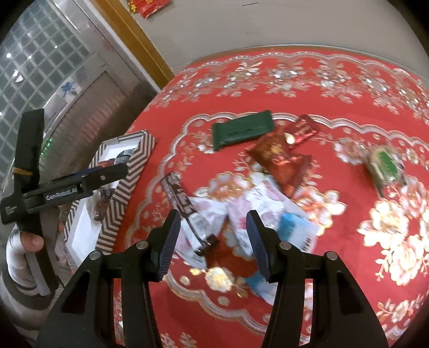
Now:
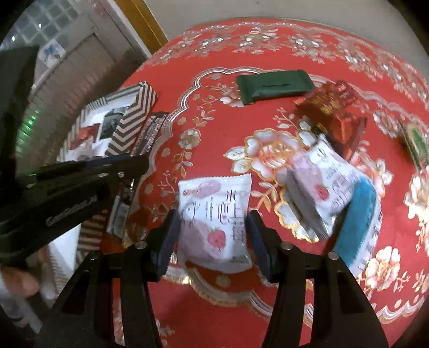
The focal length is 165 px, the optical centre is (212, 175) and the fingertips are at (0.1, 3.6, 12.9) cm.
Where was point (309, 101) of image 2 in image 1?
[256, 148]
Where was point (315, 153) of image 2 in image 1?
[252, 192]
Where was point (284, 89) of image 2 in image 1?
[246, 134]
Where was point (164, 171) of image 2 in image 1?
[156, 203]
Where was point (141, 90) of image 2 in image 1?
[142, 138]
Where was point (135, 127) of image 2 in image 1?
[139, 167]
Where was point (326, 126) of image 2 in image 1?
[268, 169]
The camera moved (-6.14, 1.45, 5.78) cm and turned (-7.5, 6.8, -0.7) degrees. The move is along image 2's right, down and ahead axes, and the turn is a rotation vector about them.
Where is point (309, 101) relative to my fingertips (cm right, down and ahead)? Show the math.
Match in image 1: (256, 148)
Lens distortion: too large to triangulate
Depth ≈ 12.3 cm
Right of the camera ≈ 9.0 cm
Down from the camera ≈ -6.9 cm
From the fingertips = (right, down, depth) - fingertips = (9.0, -6.9, 12.3) - (0.1, 3.6, 12.9) = (8.9, -10.5, -0.6) cm
Between the fingers? no
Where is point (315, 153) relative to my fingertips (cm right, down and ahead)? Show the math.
Match in image 1: (252, 192)
Lens distortion: too large to triangulate
Depth ≈ 11.2 cm
Right of the camera ≈ 8.1 cm
Down from the camera ≈ -1.8 cm
From the fingertips = (right, down, depth) - fingertips = (8.1, -1.8, 11.2) - (0.1, 3.6, 12.9) = (8.0, -5.4, -1.7) cm
Between the fingers? no
